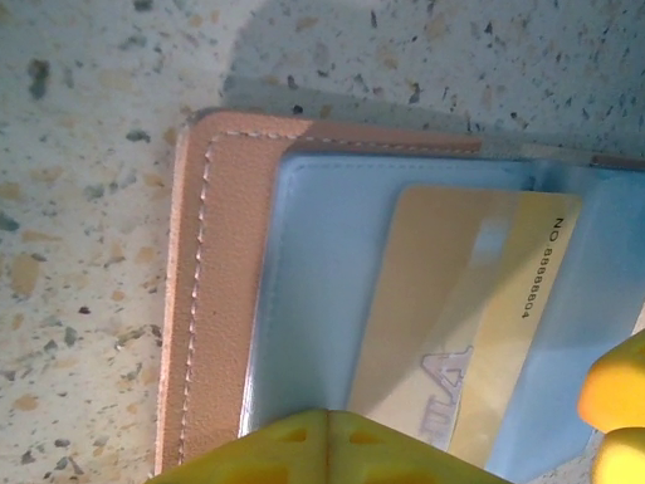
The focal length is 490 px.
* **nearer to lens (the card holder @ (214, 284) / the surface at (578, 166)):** the card holder @ (214, 284)
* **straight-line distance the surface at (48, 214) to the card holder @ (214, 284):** 0.024 m
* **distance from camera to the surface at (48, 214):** 0.062 m
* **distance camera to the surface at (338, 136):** 0.077 m
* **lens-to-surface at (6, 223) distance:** 0.060 m
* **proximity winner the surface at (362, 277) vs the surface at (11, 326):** the surface at (11, 326)
